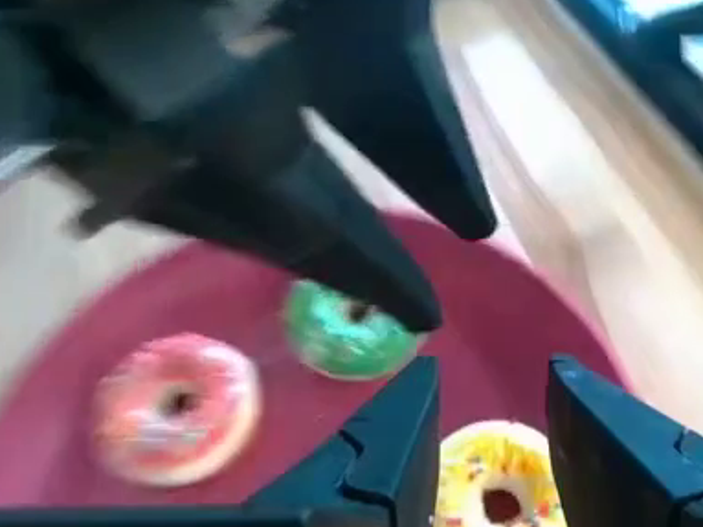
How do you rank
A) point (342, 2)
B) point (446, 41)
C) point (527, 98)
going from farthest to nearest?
point (446, 41)
point (527, 98)
point (342, 2)

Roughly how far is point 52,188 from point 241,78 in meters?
0.22

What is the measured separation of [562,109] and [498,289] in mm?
123

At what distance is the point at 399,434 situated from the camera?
73mm

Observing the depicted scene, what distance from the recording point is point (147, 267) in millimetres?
215

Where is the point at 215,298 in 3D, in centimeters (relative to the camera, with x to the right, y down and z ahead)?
(-4.7, 1.2, 21.9)

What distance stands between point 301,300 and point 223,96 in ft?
0.37

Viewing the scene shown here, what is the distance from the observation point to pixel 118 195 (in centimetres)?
10.9

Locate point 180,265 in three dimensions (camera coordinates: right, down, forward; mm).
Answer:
(-58, 1, 217)

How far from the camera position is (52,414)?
195mm

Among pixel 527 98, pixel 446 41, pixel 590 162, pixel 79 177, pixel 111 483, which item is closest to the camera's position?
pixel 79 177

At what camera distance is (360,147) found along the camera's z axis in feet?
0.56

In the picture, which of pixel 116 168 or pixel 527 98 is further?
pixel 527 98

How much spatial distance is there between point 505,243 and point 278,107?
147 millimetres

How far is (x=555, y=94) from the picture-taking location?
0.932ft

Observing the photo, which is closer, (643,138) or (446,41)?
(643,138)

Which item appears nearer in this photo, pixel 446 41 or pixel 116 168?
pixel 116 168

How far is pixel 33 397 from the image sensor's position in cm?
19.3

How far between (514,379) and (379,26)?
117 mm

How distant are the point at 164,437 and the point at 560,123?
212 mm

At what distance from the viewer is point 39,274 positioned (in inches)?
10.16

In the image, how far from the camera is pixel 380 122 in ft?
0.53

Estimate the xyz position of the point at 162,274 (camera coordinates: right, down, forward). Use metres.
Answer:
(-0.064, 0.004, 0.215)
